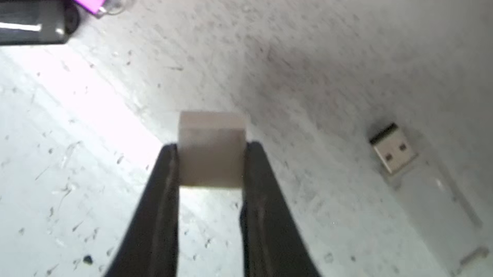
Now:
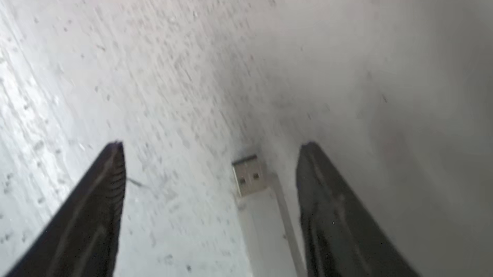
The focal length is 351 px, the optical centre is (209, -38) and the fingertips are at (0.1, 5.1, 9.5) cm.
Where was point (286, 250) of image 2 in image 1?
[460, 212]
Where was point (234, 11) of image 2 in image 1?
out of view
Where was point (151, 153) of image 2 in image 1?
[274, 160]
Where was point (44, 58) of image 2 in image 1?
[117, 102]
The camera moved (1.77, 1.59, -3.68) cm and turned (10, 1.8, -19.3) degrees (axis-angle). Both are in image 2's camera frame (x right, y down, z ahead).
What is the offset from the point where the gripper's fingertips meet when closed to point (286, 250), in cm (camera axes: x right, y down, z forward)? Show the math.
Same point in image 1: (460, 212)
Lens distortion: small
With the camera's turn undone = (460, 212) rotated by (-10, -1.8, 19.3) degrees = (365, 396)
Shift in y = 396 − 250 = 146 px
Pixels from centre = 396 − (-38) = 434 px
Depth = (focal length × move down − pixels from centre × move ahead) ÷ shift = (351 × 1.59 − 434 × (-3.68)) ÷ 146 = (558.09 − (-1597.12)) ÷ 146 = 2155.21 ÷ 146 = 14.8 cm
Right of the camera ≈ 3.2 cm
Down from the camera ≈ 11.4 cm
From the fingertips = (right, down, depth) − fingertips = (3.2, 11.4, 14.8) − (0.1, 5.1, 9.5) = (3.1, 6.3, 5.3) cm
Is that point where the fingertips would close? no
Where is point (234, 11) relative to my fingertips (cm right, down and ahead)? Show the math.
Same point in image 1: out of view, so can't triangulate
Estimated depth ≈ 16.5 cm
Right of the camera ≈ 1.1 cm
Down from the camera ≈ 2.1 cm
From the fingertips = (right, down, depth) − fingertips = (1.1, 2.1, 16.5) − (0.1, 5.1, 9.5) = (1.0, -3.0, 7.0) cm
Is that point where the fingertips would close? no
